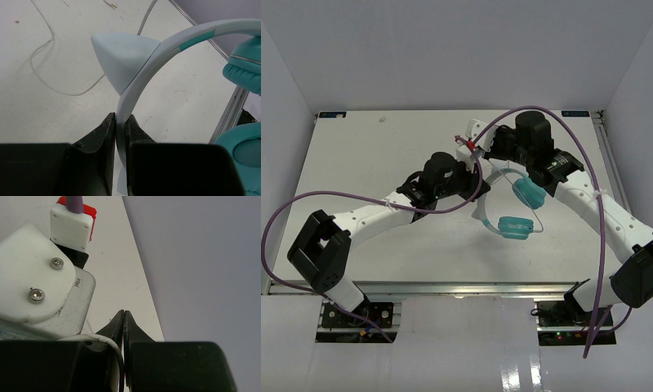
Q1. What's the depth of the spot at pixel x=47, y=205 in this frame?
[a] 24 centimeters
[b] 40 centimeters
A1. b

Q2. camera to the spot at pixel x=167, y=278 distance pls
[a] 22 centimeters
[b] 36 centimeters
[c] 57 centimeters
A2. c

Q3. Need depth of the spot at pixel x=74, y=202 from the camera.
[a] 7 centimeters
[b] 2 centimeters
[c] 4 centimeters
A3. a

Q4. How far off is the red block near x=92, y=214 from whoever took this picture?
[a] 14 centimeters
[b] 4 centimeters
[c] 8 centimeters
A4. c

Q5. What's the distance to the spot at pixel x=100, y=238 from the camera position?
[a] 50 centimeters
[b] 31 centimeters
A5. a

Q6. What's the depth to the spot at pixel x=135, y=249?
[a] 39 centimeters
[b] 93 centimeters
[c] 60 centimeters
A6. c

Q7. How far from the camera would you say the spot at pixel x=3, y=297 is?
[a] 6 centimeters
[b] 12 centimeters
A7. a

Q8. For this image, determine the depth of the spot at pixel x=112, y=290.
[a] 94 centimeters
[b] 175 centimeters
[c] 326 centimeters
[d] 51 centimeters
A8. d

